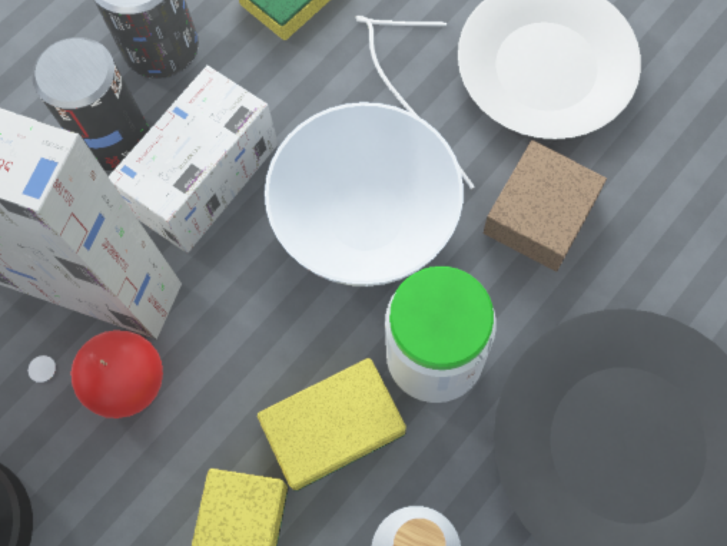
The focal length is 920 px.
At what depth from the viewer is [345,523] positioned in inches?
29.35

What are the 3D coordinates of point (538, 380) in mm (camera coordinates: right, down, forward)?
(148, 91, 767)

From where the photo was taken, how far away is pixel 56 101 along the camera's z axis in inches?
29.37

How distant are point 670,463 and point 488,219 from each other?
255mm

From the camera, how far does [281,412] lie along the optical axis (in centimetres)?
74.9

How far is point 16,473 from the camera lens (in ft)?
2.52

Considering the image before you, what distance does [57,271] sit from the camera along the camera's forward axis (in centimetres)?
68.1

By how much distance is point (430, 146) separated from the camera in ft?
2.66

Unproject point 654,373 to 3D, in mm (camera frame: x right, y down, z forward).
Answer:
(250, 86, 773)

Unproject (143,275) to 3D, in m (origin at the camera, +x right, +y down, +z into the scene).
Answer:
(-0.171, 0.002, 0.728)

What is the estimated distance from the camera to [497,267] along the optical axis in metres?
0.81

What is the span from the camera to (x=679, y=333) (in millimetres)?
773

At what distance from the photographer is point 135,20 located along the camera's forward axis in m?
0.80
